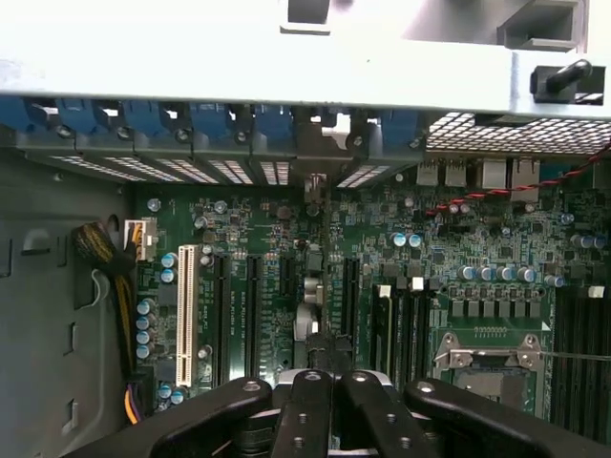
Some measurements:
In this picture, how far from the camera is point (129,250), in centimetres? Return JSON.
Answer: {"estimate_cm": 19.5}
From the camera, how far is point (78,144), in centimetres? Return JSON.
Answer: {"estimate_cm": 12.9}
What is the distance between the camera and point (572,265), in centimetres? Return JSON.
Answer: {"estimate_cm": 24.9}
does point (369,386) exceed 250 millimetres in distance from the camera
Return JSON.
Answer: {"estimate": false}
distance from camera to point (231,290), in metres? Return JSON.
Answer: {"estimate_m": 0.238}
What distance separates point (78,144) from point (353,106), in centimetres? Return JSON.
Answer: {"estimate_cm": 9.7}
